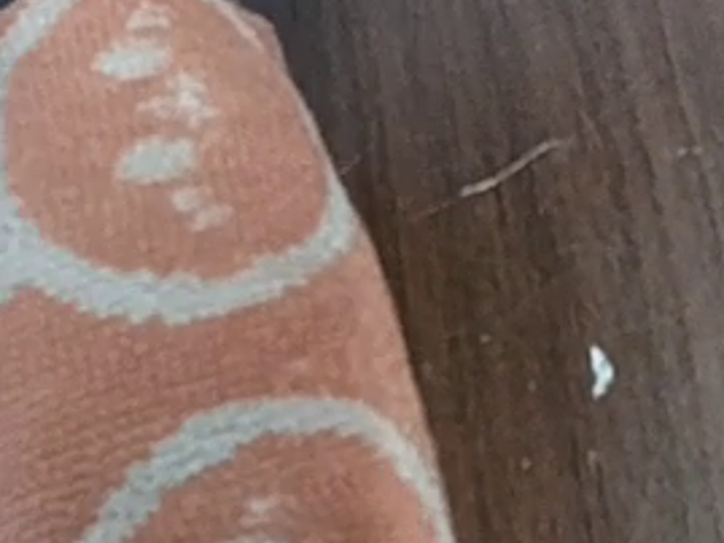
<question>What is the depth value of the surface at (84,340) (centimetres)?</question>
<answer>~7.9 centimetres</answer>
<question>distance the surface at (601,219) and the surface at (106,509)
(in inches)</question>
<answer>~3.1 inches</answer>
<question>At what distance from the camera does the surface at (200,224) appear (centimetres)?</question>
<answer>~8.6 centimetres</answer>
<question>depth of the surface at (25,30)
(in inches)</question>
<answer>~3.8 inches</answer>
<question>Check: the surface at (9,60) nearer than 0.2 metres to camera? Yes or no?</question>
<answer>Yes</answer>
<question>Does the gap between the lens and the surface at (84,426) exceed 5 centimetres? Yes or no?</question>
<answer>Yes</answer>
